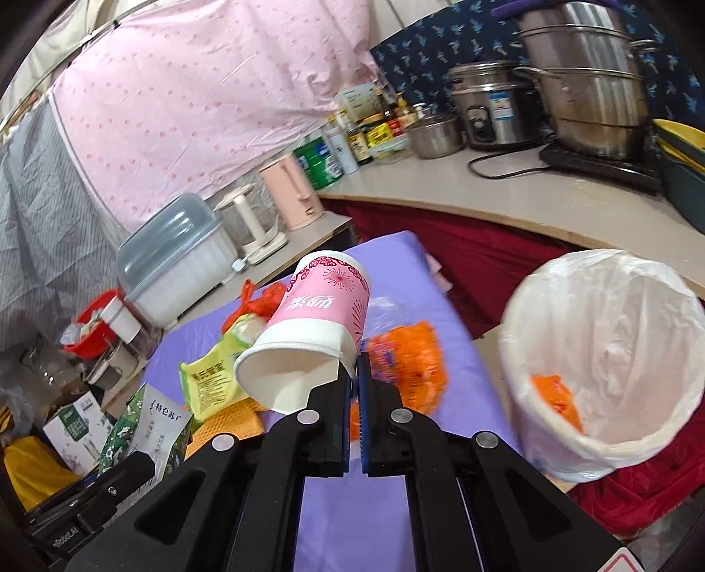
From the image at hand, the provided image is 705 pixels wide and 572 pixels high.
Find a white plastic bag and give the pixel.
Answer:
(604, 361)

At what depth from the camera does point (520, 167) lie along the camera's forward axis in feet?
1.553

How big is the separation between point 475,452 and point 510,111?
75.5 cm

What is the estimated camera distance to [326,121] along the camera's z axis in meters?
1.004

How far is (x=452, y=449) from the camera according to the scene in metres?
0.068

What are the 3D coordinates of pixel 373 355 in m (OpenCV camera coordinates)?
(0.017, 0.055, 0.247)

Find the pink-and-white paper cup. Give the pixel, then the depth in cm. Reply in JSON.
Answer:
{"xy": [315, 326], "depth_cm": 11.5}

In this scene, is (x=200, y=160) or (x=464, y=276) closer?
(x=464, y=276)

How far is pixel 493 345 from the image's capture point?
504mm

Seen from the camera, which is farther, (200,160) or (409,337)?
(200,160)

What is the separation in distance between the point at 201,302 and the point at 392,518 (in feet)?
2.649

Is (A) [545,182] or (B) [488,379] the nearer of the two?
(B) [488,379]

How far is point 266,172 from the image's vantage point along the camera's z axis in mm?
778

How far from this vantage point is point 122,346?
609 millimetres

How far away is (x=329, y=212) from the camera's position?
2.961 ft

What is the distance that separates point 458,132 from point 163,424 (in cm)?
90.6

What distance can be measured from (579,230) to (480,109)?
0.459m

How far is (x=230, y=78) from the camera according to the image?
0.680m

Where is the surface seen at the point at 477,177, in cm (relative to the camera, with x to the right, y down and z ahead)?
(26.8, -25.7, 51.2)
